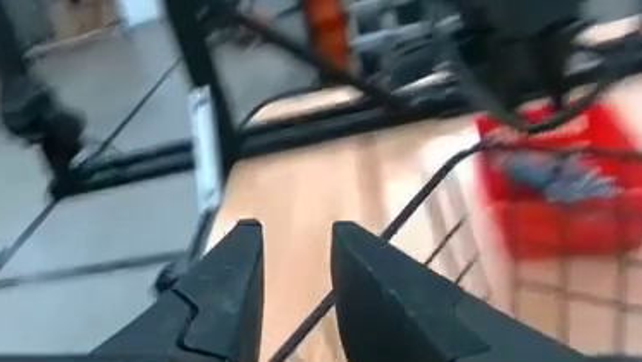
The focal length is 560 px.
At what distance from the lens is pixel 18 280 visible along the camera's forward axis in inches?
84.27

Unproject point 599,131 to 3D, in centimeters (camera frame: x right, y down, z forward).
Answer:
(23.3, -4.3, 50.7)

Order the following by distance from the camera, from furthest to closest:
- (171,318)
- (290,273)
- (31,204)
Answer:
(31,204) → (290,273) → (171,318)

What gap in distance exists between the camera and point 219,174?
65.0 cm

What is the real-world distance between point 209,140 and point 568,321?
420 mm

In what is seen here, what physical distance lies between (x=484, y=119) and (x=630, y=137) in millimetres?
119

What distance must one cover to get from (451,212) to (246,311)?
0.458 metres

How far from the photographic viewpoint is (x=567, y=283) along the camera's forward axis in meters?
0.416

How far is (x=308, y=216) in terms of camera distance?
566 millimetres

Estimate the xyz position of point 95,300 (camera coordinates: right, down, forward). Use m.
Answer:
(-0.804, 0.428, 1.912)

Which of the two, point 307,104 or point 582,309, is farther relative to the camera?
point 307,104

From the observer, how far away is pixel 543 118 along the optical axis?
0.426 metres

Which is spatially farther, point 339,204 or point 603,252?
point 339,204

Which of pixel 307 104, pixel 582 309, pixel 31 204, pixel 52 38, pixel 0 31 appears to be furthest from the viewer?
pixel 52 38

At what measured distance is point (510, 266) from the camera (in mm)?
441

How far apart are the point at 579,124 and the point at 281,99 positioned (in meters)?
0.445

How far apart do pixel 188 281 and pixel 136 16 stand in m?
5.470

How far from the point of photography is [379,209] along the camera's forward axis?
1.794 ft

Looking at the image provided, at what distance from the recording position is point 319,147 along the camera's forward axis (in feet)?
2.308

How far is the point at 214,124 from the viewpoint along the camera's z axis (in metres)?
0.668

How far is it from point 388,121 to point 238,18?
0.221 metres

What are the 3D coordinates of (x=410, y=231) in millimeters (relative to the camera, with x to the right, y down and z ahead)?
(75, 44, 506)

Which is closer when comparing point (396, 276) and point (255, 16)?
point (396, 276)
